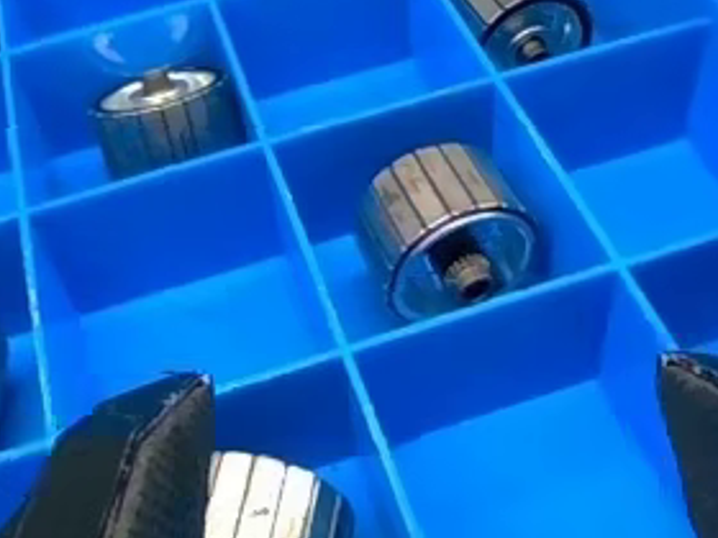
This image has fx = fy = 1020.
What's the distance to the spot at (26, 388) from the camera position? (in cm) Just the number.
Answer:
20.5
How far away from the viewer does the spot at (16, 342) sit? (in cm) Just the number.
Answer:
21.2
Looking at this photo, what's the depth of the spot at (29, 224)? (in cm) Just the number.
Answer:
19.2
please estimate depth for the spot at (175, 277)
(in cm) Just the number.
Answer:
22.0
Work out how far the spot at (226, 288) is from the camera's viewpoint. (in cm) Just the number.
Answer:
22.1
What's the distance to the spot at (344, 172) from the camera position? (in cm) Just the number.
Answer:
21.5
